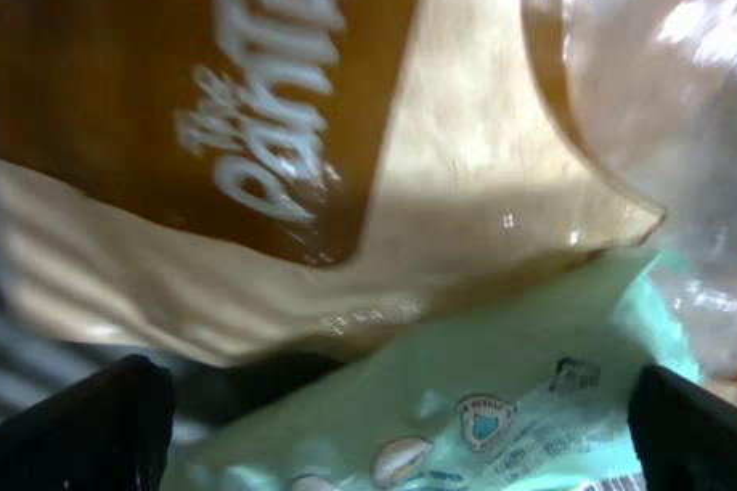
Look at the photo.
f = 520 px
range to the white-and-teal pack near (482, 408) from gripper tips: 1.7 cm
